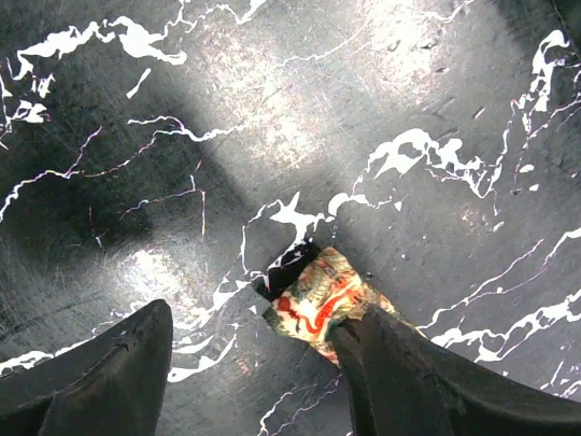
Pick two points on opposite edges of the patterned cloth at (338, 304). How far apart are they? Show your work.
Physical span ≈ 3.4 cm
Edges: (305, 340), (362, 281)
Span in pixels = √((362 − 305)² + (340 − 281)²) = 82 px
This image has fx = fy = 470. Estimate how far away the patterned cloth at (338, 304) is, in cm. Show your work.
Distance from the camera = focal length × physical span / span in pixels = 470 × 3.4 / 82 = 19.5 cm
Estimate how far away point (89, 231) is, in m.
0.164
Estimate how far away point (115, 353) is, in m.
0.100
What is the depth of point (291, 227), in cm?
18.6
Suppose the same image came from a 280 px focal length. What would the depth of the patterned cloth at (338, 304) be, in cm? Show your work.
Distance from the camera = focal length × physical span / span in pixels = 280 × 3.4 / 82 = 11.6 cm
